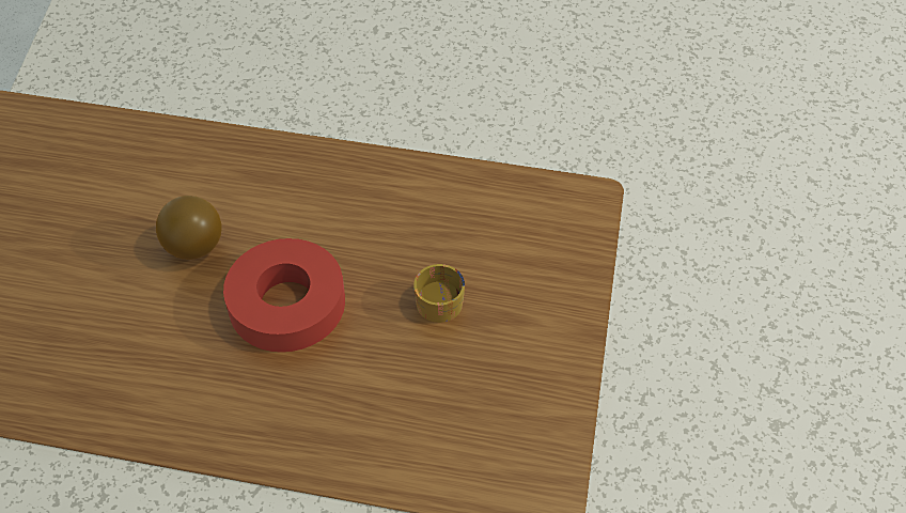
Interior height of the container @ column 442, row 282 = 15 mm
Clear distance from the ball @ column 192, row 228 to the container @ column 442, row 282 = 127 mm
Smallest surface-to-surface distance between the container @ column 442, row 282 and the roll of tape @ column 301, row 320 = 42 mm
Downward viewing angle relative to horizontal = 52 degrees
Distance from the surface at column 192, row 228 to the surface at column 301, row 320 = 91 mm
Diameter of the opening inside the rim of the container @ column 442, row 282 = 27 mm
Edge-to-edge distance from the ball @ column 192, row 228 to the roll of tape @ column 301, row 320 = 21 mm
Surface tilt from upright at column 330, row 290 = 90 degrees
